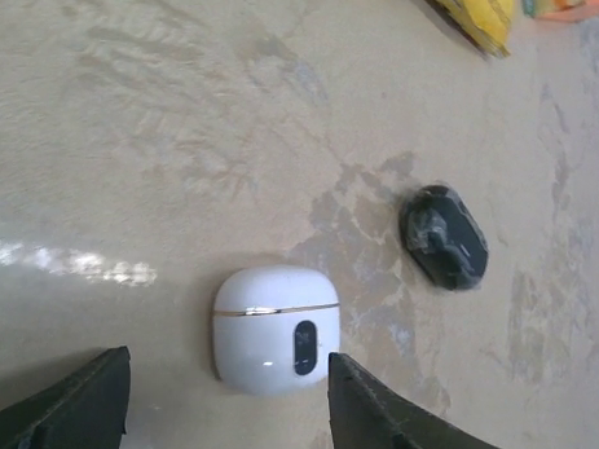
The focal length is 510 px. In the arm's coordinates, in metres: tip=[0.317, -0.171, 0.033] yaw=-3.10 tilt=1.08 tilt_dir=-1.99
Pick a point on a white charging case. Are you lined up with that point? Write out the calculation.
White charging case: at (276, 312)
Going straight down, the gripper lands at: (182, 356)
Offset right in the picture ~ 0.021 m
Offset up in the picture ~ 0.015 m
Picture right, in the arm's axes = (cos(yaw), sin(yaw)) = (cos(-3.10), sin(-3.10)) = (-0.999, -0.042)
Picture up, in the arm's axes = (-sin(yaw), cos(yaw)) = (0.042, -0.999)
Move = offset right * picture right + offset up * picture up = 0.021 * (-0.999, -0.042) + 0.015 * (0.042, -0.999) = (-0.020, -0.016) m
Goal = tip + move = (0.317, -0.171) + (-0.020, -0.016) = (0.297, -0.187) m
Length of the move = sqrt((-0.020)**2 + (-0.016)**2) = 0.026 m
Lined up (within 0.02 m)? 0.026 >= 0.02, so no
